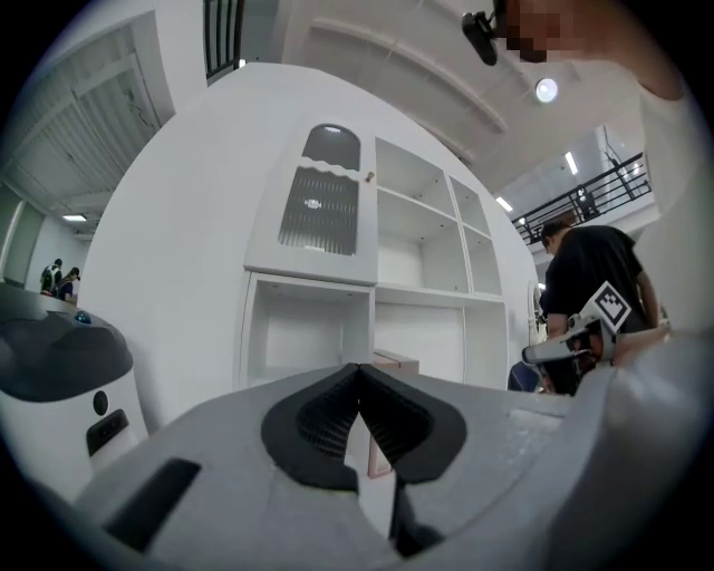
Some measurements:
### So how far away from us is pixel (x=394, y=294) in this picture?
Pixel (x=394, y=294) has a depth from the camera of 51.6 cm.

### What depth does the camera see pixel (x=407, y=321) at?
Pixel (x=407, y=321) is at a depth of 71.6 cm.

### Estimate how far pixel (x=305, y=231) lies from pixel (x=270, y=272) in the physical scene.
The 3D distance between pixel (x=270, y=272) and pixel (x=305, y=231) comes to 12.1 cm.

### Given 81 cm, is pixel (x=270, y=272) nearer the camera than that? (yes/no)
Yes

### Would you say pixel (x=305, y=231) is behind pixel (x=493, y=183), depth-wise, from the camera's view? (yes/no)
No

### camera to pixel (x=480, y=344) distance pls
The distance between the lens and pixel (x=480, y=344) is 72.4 cm.

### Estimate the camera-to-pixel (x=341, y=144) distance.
Pixel (x=341, y=144) lies at roughly 47.7 cm from the camera.

